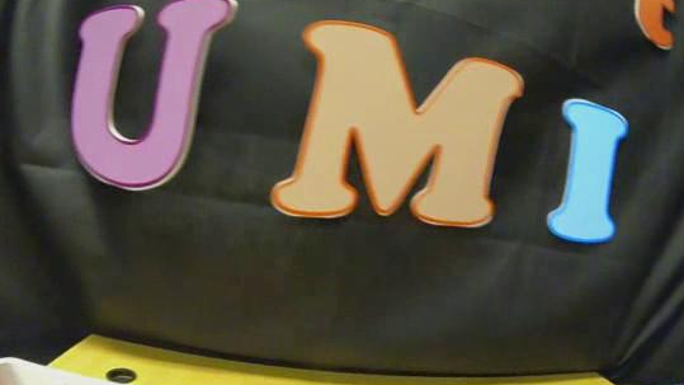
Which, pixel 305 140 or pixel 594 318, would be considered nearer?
pixel 305 140

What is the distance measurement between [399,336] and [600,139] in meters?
0.539

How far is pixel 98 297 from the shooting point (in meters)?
0.596

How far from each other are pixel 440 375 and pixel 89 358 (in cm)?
66.7

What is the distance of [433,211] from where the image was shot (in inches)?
23.44

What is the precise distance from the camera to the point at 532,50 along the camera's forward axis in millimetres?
578

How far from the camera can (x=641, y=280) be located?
665 mm

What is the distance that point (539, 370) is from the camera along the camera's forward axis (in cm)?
69.3

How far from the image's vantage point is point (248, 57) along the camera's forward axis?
0.512m

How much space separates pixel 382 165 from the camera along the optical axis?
56.2 cm

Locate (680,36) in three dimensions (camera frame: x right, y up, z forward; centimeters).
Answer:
(71.3, 45.1, 61.4)

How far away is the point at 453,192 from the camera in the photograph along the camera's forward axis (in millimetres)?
594

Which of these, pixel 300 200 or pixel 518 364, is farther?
pixel 518 364

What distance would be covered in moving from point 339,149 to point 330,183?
54mm

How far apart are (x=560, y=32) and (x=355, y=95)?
0.390 meters

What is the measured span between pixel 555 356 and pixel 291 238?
0.598 m

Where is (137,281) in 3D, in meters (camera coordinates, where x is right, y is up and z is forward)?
(-0.336, -0.144, 0.584)

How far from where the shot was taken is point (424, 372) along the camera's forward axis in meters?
0.678

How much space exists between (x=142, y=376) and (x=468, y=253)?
58.9cm

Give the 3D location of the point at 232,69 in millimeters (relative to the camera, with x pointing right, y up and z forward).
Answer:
(-151, 189, 512)

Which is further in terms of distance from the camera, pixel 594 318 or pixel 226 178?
pixel 594 318
